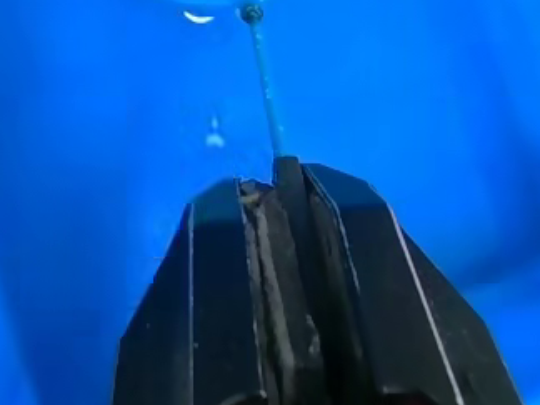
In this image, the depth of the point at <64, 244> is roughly 157mm.
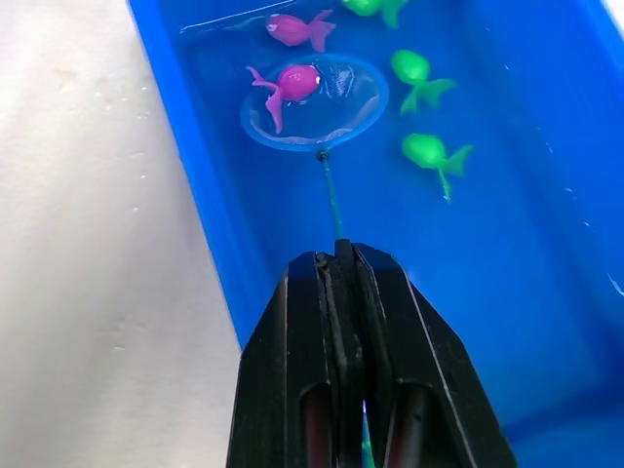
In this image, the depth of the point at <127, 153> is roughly 216mm.
